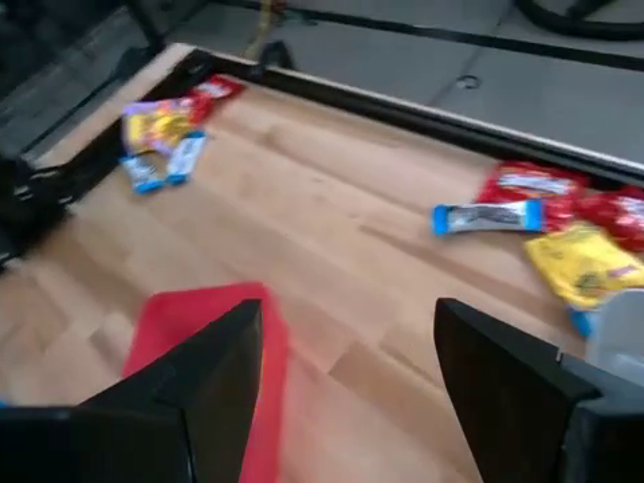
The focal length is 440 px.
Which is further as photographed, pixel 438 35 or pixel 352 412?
pixel 438 35

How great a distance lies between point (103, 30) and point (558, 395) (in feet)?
12.813

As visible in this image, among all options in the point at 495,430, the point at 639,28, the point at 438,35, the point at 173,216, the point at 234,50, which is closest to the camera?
the point at 495,430

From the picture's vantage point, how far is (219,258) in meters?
0.483

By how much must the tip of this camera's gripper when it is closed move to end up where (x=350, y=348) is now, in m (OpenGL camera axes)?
(0.017, -0.075, -0.270)

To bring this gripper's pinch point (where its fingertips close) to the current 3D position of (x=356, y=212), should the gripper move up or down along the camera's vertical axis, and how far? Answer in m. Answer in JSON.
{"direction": "up", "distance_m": 0.049}

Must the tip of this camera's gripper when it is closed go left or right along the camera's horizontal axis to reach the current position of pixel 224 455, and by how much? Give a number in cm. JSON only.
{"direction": "left", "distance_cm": 2.5}

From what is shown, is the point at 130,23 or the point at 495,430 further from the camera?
the point at 130,23

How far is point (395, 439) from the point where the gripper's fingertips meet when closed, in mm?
260

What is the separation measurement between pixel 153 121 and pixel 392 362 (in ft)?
1.628

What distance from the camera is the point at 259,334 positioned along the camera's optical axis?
9.6 centimetres

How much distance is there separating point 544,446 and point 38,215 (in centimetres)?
68.2

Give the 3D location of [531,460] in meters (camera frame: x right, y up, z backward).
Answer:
(0.033, -0.034, -0.068)

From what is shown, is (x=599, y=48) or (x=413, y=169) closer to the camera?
(x=413, y=169)

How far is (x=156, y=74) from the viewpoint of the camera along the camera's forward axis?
77.0 centimetres

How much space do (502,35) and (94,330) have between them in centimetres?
204.5

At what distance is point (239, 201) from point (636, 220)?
1.295 ft

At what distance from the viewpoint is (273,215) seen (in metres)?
0.496

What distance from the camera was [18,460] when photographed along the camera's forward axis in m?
0.035

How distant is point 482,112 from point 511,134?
1.374 meters

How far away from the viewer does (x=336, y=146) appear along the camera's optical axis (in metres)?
0.529

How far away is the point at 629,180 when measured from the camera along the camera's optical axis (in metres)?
0.375

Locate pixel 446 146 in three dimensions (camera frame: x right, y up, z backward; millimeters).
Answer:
(136, 104, -479)

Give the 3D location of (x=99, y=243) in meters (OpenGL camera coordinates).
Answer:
(-0.290, -0.002, -0.558)

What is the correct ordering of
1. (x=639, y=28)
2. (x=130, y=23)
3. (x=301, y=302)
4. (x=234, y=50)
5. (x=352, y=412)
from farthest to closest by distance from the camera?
(x=130, y=23) > (x=234, y=50) > (x=639, y=28) > (x=301, y=302) > (x=352, y=412)

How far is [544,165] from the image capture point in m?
0.416

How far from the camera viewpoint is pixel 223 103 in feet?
2.160
